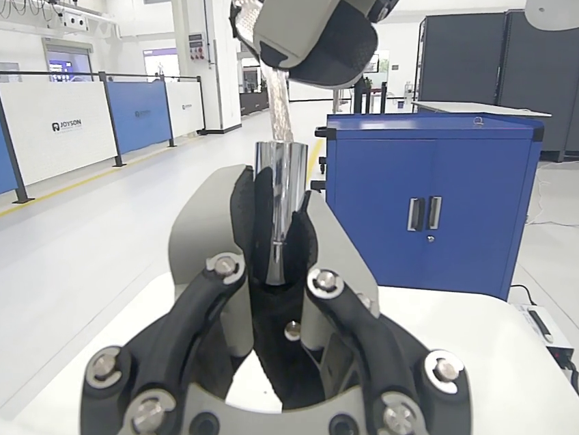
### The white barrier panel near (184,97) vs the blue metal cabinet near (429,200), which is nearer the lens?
The blue metal cabinet is closest.

